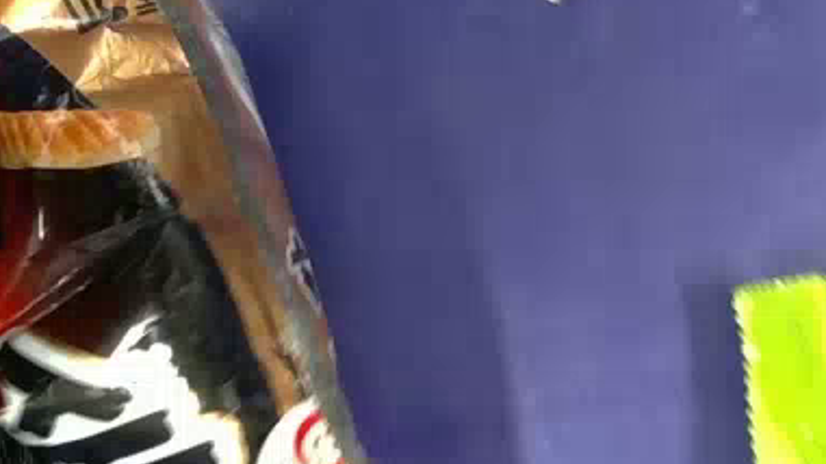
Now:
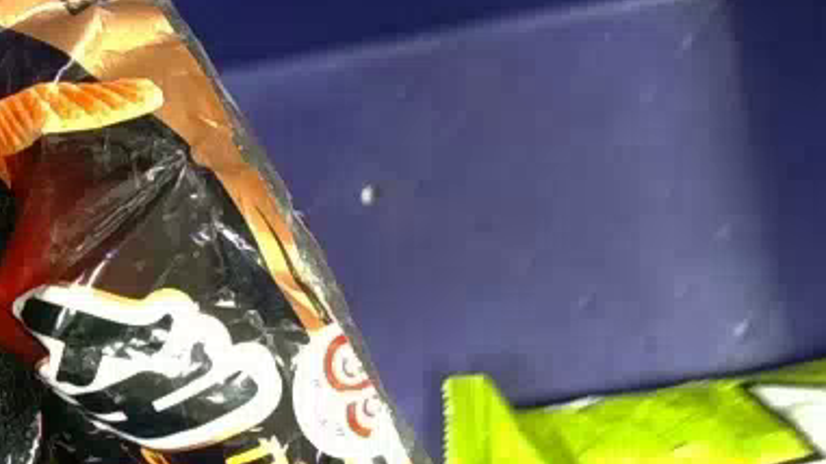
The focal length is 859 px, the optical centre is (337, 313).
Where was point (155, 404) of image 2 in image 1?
moved
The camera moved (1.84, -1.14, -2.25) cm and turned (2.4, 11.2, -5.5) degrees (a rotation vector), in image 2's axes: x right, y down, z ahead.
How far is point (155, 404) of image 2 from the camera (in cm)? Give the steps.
In image 1: it moved, so can't triangulate
Estimated depth ≈ 12.8 cm
